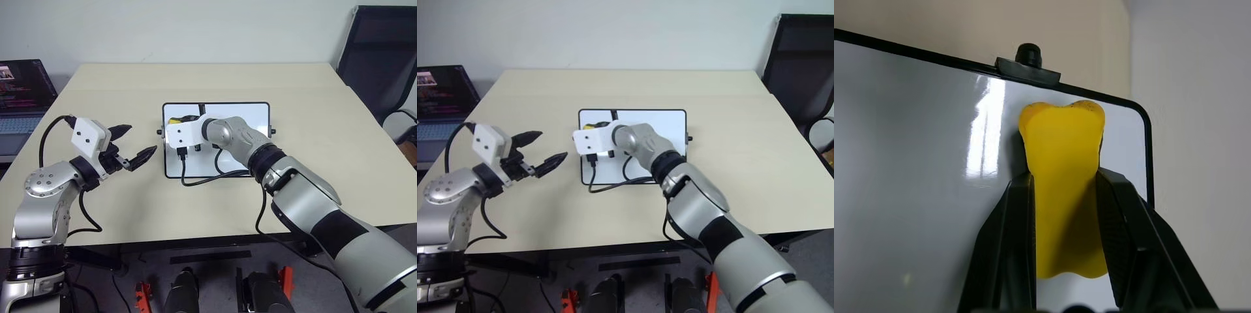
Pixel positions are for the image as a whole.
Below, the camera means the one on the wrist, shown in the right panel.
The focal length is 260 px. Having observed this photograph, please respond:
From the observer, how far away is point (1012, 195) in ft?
0.26

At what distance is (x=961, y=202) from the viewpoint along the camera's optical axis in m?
0.10

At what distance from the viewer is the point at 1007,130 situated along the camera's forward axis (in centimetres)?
11.1

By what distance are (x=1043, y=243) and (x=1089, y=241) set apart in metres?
0.02

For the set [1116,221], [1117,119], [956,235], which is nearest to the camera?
[1116,221]

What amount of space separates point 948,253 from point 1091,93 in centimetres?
10.0

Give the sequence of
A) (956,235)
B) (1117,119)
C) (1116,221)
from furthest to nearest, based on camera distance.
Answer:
(1117,119)
(956,235)
(1116,221)

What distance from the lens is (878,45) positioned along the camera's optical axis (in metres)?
0.10

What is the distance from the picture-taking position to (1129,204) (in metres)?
0.07

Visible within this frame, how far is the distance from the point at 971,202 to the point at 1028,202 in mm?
35

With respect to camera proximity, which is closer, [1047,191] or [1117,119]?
[1047,191]

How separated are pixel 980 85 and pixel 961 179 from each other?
41mm

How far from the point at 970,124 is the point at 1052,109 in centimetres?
3.4

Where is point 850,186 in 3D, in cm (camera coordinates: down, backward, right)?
(1.0, -8.6, -6.4)

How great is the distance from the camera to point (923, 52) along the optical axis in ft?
0.33

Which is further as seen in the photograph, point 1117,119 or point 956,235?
point 1117,119

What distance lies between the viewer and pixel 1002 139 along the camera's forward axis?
0.360 feet

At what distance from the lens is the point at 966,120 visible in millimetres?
105

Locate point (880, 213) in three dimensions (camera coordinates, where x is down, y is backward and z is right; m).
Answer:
(0.020, -0.088, -0.055)

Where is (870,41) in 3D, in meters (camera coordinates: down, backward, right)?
(-0.043, -0.094, -0.063)

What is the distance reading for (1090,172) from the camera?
9.8 cm

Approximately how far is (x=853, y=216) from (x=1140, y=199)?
3.66 inches

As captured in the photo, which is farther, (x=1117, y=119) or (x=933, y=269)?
(x=1117, y=119)
